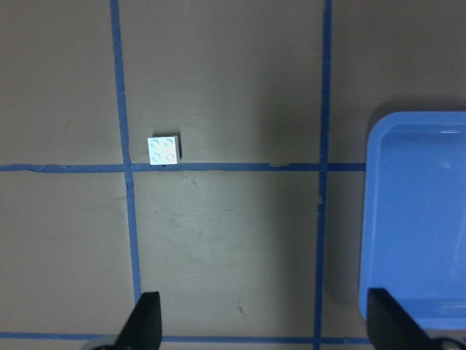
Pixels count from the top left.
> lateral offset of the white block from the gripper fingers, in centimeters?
left 9.7
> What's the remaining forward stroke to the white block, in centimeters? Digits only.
24.2
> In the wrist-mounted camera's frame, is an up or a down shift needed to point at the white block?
up
